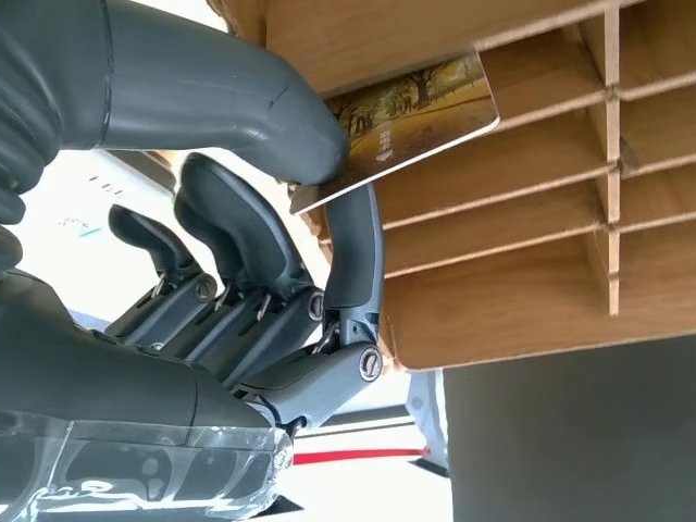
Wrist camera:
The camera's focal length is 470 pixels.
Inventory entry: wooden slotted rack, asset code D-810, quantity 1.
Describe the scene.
A dark grey robotic hand pinches a thin card printed with an autumn tree scene between its thumb and a finger. Beside it is a brown wooden rack divided into narrow slots. The background is a bright white area with a red strip, and there is a plain grey surface at the lower right.
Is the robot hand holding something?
Yes, it is holding a thin card with a picture of trees on it.
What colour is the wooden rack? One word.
Brown
camera to the wooden box located at [578, 163] distance pls
[mm]
The wooden box located at [578, 163] sits about 160mm away.
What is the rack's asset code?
The rack's asset code is D-810.
